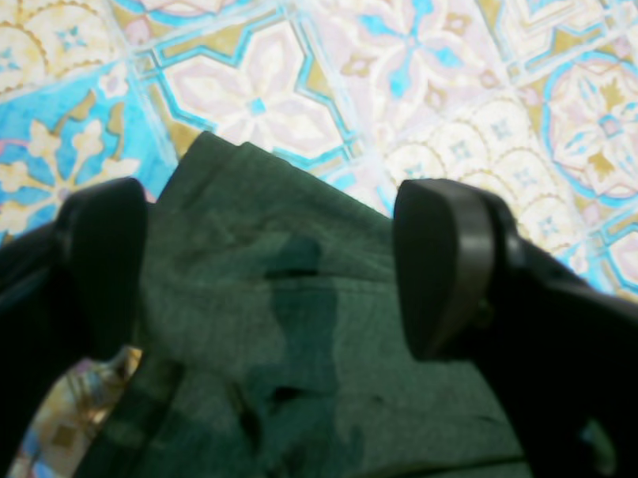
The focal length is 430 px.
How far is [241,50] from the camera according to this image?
19.6 centimetres

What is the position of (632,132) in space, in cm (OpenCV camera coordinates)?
(17.7, -6.1, 25.6)

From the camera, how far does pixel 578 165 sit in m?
0.24

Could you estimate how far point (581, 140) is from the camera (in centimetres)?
24.5

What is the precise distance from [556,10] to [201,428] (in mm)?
284

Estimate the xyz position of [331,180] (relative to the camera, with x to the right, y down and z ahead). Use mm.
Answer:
(5, -27, 202)

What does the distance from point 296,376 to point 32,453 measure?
4.13 inches

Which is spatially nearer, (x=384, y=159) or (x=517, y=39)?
(x=384, y=159)

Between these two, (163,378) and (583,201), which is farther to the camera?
(583,201)

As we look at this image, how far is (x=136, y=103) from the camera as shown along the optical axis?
18.0cm

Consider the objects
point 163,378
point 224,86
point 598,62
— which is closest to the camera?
point 163,378

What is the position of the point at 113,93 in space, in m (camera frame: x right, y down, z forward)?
(-0.089, -0.063, 0.177)

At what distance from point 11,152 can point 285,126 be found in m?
0.12

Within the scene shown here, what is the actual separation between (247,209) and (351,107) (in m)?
0.07

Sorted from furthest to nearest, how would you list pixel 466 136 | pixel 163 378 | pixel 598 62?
1. pixel 598 62
2. pixel 466 136
3. pixel 163 378

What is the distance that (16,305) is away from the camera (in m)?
0.06

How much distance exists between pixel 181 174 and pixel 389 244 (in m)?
0.10

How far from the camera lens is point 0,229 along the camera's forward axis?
0.16 meters

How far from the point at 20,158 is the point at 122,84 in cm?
5.2

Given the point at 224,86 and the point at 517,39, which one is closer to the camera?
the point at 224,86

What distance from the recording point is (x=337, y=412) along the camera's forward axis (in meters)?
0.18

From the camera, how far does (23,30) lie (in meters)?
0.17

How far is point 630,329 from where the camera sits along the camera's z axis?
58 millimetres
